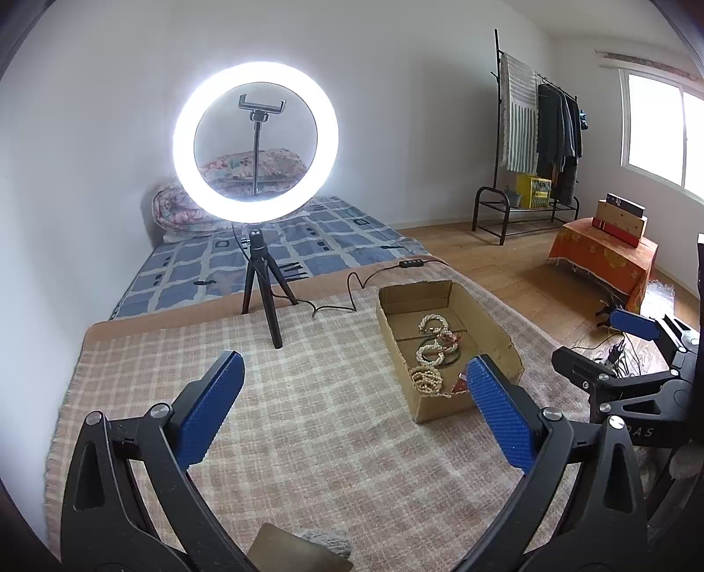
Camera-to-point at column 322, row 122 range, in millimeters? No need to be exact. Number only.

363

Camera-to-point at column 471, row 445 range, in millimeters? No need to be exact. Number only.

276

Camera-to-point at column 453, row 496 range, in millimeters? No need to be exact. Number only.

216

